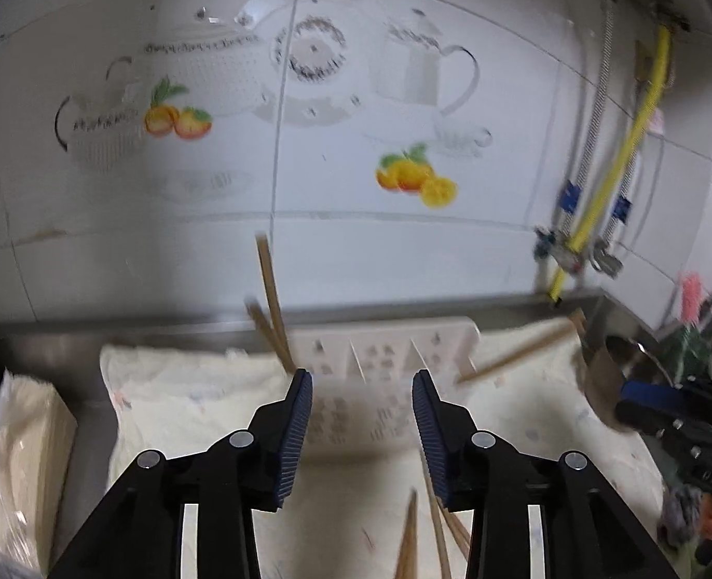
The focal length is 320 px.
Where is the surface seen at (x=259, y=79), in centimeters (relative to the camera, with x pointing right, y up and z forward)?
(-8.4, 18.3, 22.6)

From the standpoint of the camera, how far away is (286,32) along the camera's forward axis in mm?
207

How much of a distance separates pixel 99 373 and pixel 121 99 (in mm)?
301

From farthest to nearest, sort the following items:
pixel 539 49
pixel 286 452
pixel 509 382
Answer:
pixel 509 382
pixel 539 49
pixel 286 452

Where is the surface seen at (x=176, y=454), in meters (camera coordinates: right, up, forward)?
(-0.195, -0.175, 0.270)

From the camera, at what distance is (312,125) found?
0.263 meters

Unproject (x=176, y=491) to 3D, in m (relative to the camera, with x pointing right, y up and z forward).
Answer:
(-0.046, -0.051, 0.060)

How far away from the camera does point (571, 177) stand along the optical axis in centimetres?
37.6

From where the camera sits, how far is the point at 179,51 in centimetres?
18.6

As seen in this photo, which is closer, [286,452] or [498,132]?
[286,452]

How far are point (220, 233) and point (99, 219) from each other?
135mm

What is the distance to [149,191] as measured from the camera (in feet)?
0.802

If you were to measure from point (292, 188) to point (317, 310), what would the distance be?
0.143 m

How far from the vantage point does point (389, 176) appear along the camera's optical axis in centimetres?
31.1

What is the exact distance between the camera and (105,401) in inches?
11.93

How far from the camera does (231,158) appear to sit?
25.6 centimetres

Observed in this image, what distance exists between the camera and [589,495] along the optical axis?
0.049 m

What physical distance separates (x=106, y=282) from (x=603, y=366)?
27.02 inches

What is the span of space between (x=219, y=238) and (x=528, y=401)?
0.469 metres

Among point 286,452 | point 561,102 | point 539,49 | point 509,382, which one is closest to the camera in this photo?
point 286,452

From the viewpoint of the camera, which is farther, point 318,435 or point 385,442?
point 385,442

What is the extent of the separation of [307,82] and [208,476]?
11.41 inches
